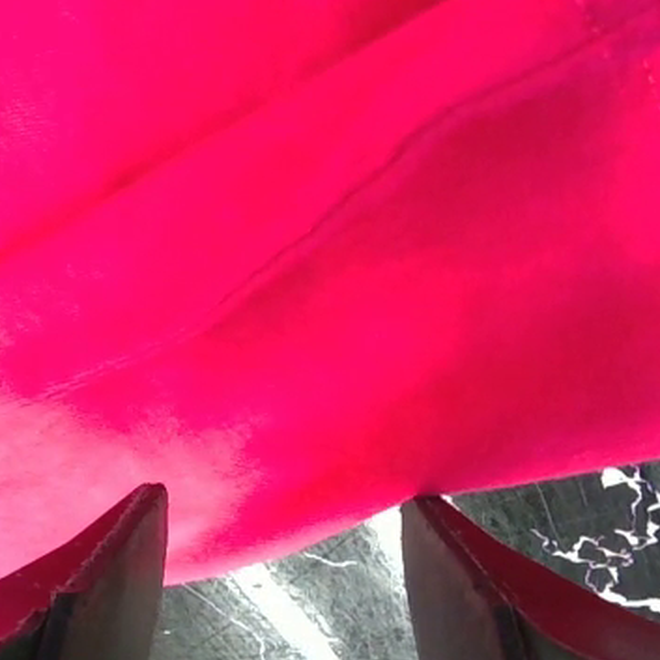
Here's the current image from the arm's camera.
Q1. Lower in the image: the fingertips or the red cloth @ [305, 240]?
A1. the fingertips

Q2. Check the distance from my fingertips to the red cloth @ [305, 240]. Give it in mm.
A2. ~54 millimeters

